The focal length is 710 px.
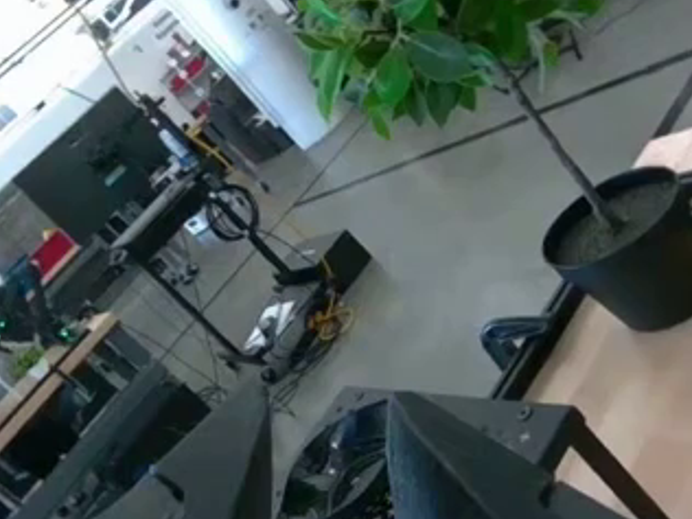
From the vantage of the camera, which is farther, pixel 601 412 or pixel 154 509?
pixel 601 412

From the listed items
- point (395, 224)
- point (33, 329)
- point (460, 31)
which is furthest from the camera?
point (395, 224)

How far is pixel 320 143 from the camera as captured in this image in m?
5.20

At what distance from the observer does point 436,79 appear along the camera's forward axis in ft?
1.47

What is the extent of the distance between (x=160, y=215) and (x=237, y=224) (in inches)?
15.75

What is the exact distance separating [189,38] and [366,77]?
4555 mm

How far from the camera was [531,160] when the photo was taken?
130.81 inches

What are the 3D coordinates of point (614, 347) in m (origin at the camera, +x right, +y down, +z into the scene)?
(0.231, 0.077, 0.641)

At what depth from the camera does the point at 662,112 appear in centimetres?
283.7

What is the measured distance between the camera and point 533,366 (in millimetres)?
685

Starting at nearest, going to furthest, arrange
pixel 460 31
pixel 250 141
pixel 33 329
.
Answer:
pixel 460 31 < pixel 33 329 < pixel 250 141

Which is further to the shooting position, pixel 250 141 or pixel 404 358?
pixel 250 141

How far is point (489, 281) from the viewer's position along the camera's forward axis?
2.76 metres

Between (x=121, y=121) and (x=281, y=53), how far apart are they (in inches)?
76.32

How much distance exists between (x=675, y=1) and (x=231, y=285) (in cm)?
263.3

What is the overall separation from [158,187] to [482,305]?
1636 mm

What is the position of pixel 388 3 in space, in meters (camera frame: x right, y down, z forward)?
(0.024, -0.153, 0.438)

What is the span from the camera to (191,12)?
4742 mm

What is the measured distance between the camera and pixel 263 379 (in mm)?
3321

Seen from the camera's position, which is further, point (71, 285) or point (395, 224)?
point (395, 224)

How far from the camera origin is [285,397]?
3.18m

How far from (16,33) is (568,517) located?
15.323 feet

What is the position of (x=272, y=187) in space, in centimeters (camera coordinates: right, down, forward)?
(-53.8, -51.0, 505.0)
